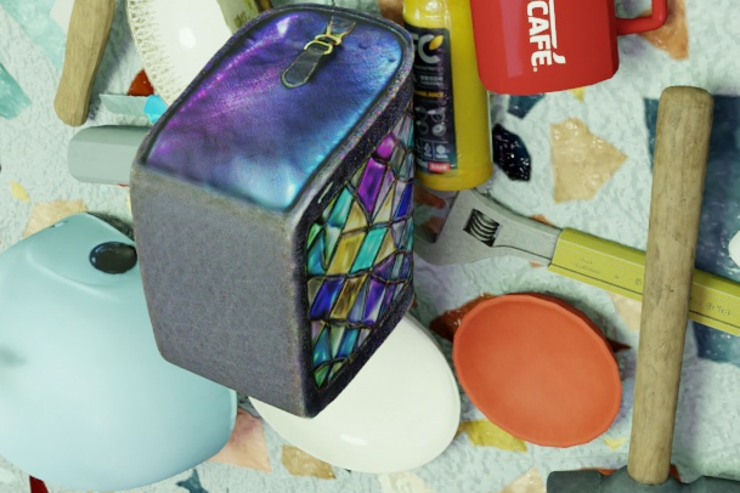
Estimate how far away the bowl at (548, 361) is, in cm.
79.0
